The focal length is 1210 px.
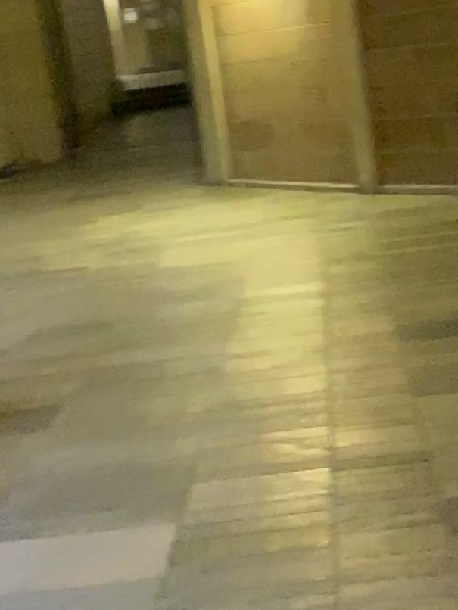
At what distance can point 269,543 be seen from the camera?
132 inches

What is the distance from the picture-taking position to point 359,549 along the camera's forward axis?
323 centimetres

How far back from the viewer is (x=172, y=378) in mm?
4952

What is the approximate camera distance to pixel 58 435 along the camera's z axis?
14.8 ft

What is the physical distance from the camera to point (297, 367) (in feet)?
16.0
